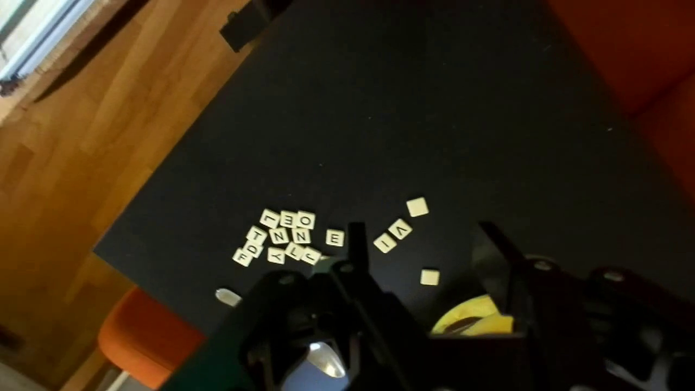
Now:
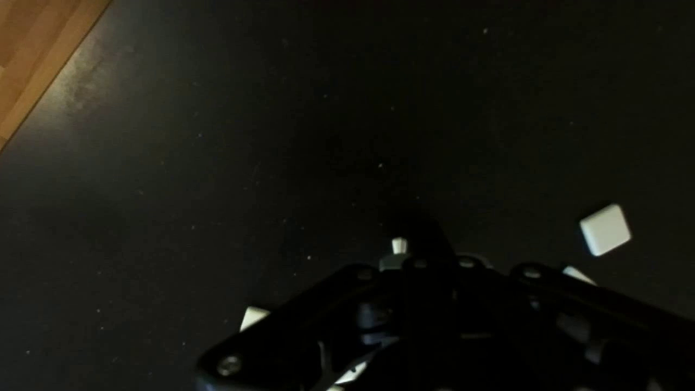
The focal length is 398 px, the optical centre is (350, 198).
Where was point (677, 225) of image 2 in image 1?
[451, 202]
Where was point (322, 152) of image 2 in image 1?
[295, 150]
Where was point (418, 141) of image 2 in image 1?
[334, 152]
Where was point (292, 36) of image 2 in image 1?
[285, 105]
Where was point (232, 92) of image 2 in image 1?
[261, 124]
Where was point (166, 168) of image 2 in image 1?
[236, 148]
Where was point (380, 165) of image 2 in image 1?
[318, 159]
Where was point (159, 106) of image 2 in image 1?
[234, 126]
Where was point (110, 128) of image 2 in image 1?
[217, 132]
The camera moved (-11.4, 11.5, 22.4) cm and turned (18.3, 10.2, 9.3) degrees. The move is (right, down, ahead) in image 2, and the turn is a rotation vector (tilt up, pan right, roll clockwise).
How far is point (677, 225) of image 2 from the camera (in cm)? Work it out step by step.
Same point in image 1: (451, 202)
Lens distortion: small
Corrected for the turn = (451, 202) rotated by (-18.3, -10.2, -9.3) degrees = (391, 320)
Disparity in x = 391 − 677 = -286 px
Pixels from centre = 391 − 350 = 41 px
Depth = (focal length × move right − pixels from centre × move ahead) ÷ disparity = (398 × (-11.4) − 41 × 22.4) ÷ (-286) = (-4537.2 − 918.4) ÷ (-286) = -5455.6 ÷ (-286) = 19.1 cm
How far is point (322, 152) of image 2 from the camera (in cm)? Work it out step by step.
Same point in image 1: (295, 150)
Lens distortion: small
Corrected for the turn = (295, 150) rotated by (-18.3, -10.2, -9.3) degrees = (221, 295)
Disparity in y = 295 − 152 = 143 px
Pixels from centre = 295 − 198 = 97 px
Depth = (focal length × move down − pixels from centre × move ahead) ÷ disparity = (398 × 11.5 − 97 × 22.4) ÷ 143 = (4577 − 2172.8) ÷ 143 = 2404.2 ÷ 143 = 16.8 cm
